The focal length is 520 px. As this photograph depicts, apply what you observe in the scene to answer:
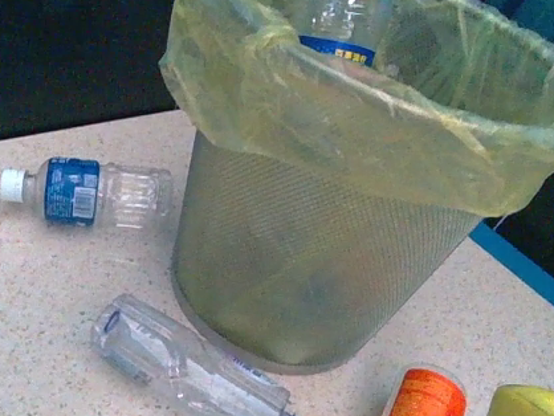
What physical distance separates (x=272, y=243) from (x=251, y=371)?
103 mm

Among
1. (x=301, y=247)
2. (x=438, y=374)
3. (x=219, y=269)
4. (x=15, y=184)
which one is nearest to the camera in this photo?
(x=301, y=247)

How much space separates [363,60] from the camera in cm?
33.1

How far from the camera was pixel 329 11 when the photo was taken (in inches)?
12.65

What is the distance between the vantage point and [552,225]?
0.706 meters

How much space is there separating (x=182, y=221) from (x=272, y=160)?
0.164m

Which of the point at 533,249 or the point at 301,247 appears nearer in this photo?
the point at 301,247

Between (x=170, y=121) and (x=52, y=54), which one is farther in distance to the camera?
(x=170, y=121)

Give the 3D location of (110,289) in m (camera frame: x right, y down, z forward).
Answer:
(-0.152, 0.074, 0.457)

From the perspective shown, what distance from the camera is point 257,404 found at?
366 millimetres

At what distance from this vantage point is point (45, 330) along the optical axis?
0.405m

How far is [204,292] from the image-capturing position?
42.9 cm

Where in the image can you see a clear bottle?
[198,376]

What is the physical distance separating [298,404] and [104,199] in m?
0.255

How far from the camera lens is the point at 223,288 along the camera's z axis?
0.407 m

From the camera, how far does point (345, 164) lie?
11.32 inches

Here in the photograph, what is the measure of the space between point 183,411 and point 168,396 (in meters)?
0.017

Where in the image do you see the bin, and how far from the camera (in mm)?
[330,248], 341 mm

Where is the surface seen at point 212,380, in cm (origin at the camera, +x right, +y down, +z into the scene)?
(-4.7, 12.6, 37.0)
